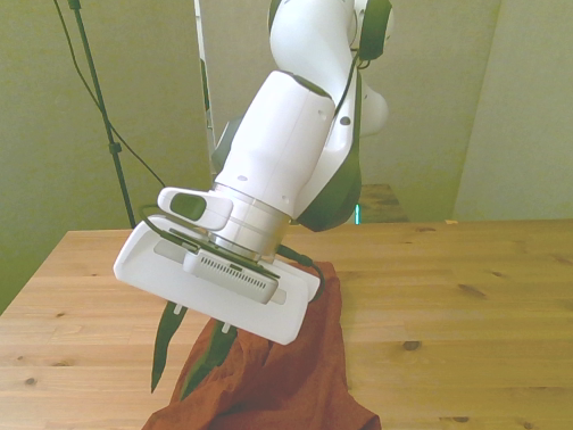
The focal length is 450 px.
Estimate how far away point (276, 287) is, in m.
0.466
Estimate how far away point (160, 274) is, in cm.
44.0
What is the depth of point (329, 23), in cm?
59.2
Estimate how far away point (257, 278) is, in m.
0.461
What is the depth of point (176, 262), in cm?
44.1
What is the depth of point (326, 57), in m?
0.590
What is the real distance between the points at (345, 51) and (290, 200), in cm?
28.0
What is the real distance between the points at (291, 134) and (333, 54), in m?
0.241
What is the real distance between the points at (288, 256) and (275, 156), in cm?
11.0
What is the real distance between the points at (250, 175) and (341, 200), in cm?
13.9
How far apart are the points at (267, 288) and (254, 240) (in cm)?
6.2
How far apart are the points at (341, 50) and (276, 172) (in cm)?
27.6
